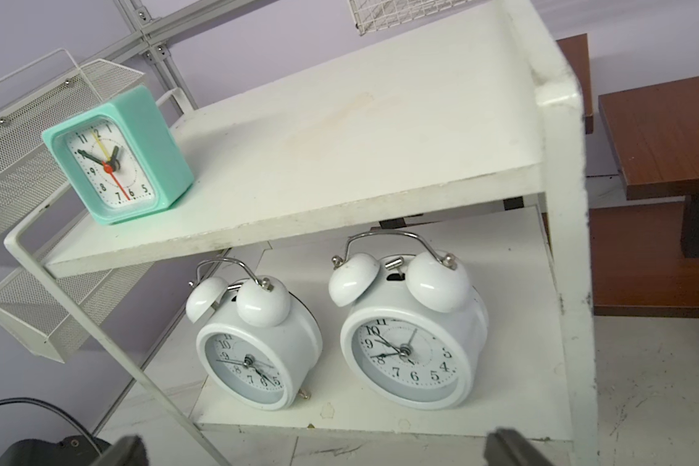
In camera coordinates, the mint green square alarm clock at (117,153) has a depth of 22.9 centimeters.
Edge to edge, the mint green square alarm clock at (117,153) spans 6.7 centimeters.
